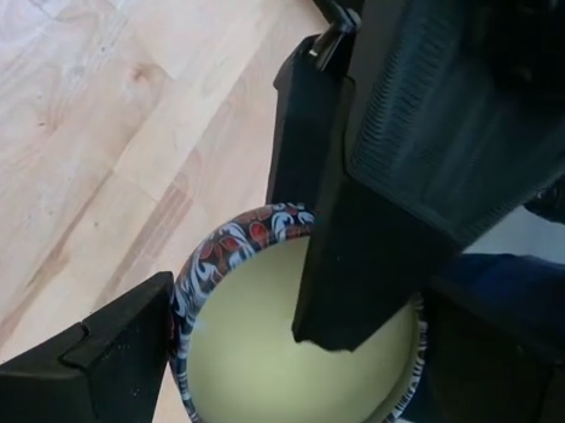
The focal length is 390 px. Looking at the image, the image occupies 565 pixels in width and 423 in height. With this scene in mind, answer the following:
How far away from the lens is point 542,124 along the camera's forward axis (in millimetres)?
69

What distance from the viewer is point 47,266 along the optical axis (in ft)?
0.84

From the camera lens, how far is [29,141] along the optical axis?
25.3cm

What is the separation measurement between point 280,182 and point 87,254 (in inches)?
8.45

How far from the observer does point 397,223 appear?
0.07 m

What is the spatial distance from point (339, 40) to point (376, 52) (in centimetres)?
7.2

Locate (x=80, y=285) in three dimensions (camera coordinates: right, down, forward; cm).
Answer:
(-14.7, 5.4, 27.2)

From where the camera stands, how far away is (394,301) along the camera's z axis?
0.256ft

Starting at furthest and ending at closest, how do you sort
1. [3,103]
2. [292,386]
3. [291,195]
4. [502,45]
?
[3,103], [291,195], [292,386], [502,45]

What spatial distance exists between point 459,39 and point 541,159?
0.99 inches

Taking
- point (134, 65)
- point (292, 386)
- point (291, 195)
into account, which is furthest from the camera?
point (134, 65)

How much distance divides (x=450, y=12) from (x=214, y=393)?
3.45 inches

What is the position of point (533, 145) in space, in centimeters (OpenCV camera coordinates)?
(4.2, -1.1, 6.9)

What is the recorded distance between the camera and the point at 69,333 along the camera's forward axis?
6.8 centimetres

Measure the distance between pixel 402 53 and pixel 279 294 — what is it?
5.2 cm

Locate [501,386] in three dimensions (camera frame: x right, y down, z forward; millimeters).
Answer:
(38, 30, 70)

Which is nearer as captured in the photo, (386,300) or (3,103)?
(386,300)

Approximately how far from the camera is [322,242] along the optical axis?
0.07m

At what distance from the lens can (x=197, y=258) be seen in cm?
8.7

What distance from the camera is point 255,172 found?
0.38 meters

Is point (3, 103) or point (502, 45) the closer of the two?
point (502, 45)

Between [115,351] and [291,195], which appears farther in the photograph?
[291,195]
